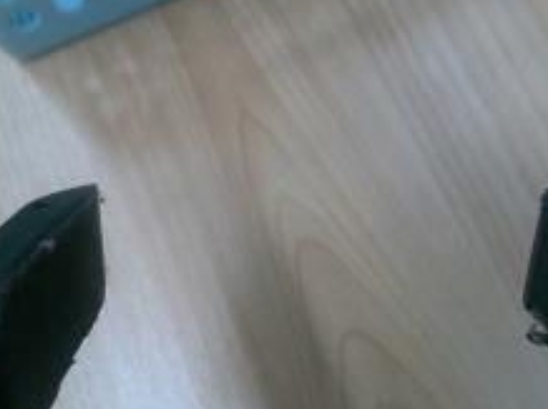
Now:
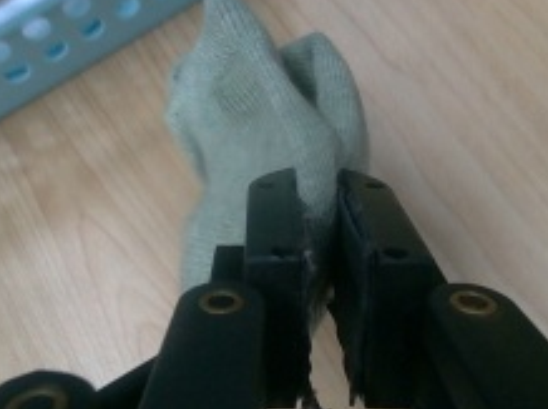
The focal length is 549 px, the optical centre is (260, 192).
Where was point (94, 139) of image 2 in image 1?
[263, 35]
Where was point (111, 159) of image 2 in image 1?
[281, 58]
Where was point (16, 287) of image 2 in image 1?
[164, 180]
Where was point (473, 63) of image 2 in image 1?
out of view
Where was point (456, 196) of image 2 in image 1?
out of view
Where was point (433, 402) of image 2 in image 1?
on the gripper
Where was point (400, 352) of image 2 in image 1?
on the gripper
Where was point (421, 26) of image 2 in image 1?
out of view
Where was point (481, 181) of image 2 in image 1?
out of view
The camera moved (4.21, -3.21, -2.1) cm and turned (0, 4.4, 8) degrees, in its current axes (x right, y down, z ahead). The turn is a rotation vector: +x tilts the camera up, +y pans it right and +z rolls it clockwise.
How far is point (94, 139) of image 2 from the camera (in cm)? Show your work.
Match in image 1: (263, 35)
Lens distortion: small
Without the rotation = (263, 35) rotated by (0, -4.4, -8) degrees = (199, 38)
Shift in x = 199 - 94 = 105 px
Pixels from centre = 199 - 260 = -61 px
Depth = (focal length · move right - pixels from centre · move ahead) / shift = (549 · 4.21 - (-61) · (-2.1)) / 105 = (2311.29 - 128.1) / 105 = 2183.19 / 105 = 20.8 cm
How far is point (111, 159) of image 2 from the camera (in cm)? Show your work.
Match in image 1: (281, 58)
Lens distortion: small
Without the rotation = (281, 58) rotated by (0, -4.4, -8) degrees = (220, 59)
Shift in x = 220 - 111 = 109 px
Pixels from centre = 220 - 260 = -40 px
Depth = (focal length · move right - pixels from centre · move ahead) / shift = (549 · 4.21 - (-40) · (-2.1)) / 109 = (2311.29 - 84) / 109 = 2227.29 / 109 = 20.4 cm
